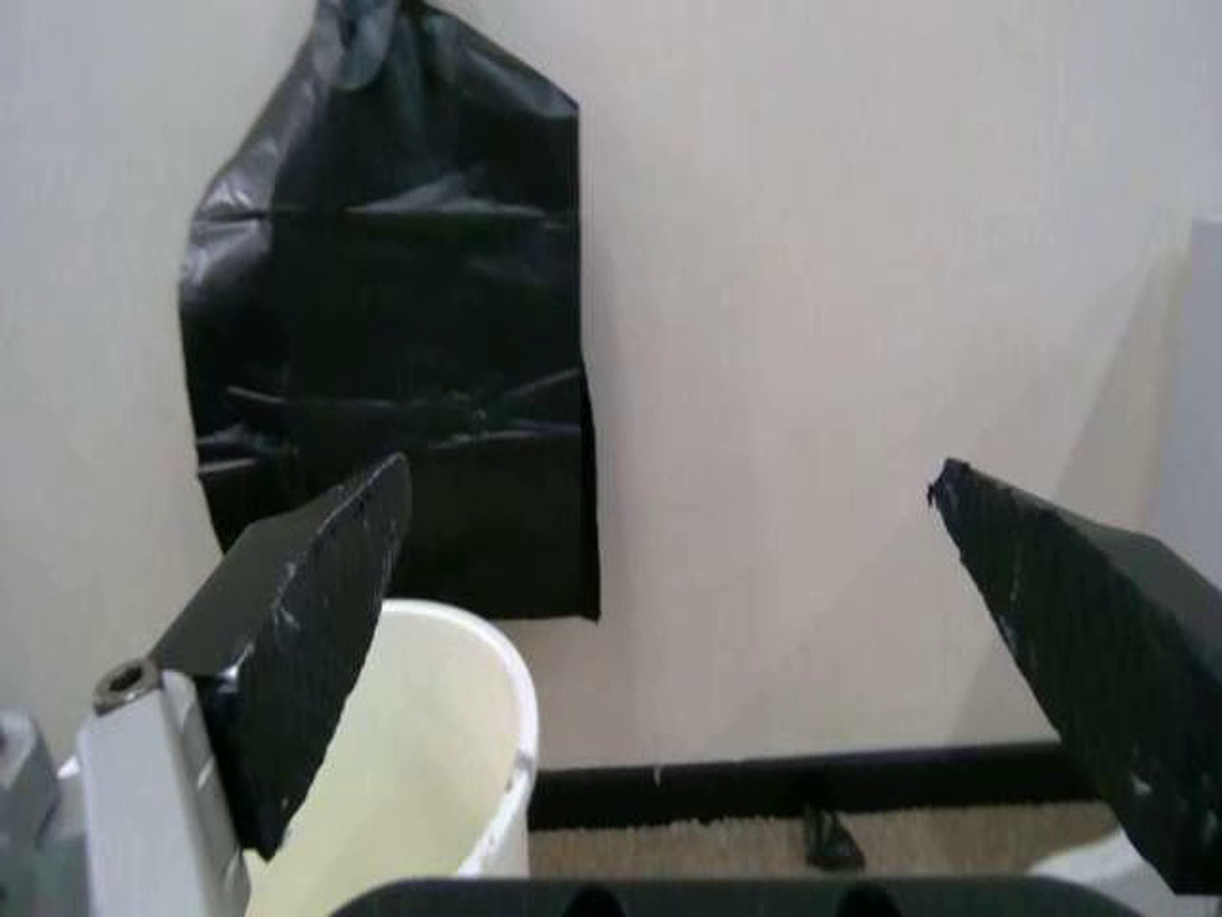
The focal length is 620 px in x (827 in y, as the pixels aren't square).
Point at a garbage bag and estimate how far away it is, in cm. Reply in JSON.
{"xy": [379, 291], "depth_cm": 44.3}
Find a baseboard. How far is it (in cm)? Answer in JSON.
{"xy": [990, 774], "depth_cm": 61.2}
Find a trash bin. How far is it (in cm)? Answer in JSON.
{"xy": [422, 788], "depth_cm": 44.4}
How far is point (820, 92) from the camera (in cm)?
47.6
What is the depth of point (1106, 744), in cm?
8.3
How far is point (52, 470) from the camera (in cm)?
57.2
